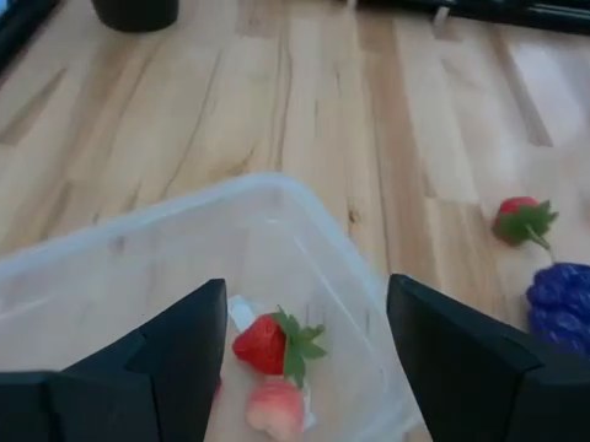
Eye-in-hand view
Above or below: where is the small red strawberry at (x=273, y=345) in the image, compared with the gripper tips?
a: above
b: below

b

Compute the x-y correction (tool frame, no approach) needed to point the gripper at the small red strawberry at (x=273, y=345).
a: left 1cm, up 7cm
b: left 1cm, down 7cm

b

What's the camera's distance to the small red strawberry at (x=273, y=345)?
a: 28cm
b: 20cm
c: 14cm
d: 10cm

b

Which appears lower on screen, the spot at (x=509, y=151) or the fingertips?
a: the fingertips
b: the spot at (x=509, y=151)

a

